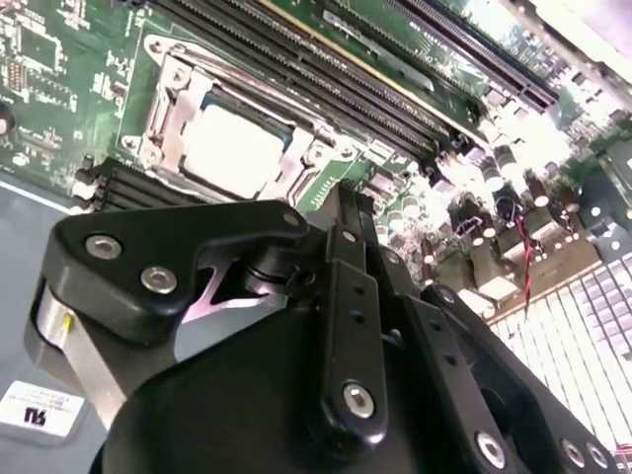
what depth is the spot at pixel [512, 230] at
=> About 20.6 cm from the camera.
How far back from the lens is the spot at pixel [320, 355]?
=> That's 6.9 cm.
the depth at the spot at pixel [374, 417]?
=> Depth: 6.1 cm.
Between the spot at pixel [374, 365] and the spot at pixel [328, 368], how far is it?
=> roughly 1.0 cm
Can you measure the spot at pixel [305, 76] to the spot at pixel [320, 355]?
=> My estimate is 12.8 cm.
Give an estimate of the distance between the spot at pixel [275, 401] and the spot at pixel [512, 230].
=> Estimated: 18.3 cm.
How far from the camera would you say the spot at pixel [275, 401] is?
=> 6.4 cm.
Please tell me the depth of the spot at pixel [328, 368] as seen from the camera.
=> The spot at pixel [328, 368] sits about 6.6 cm away.
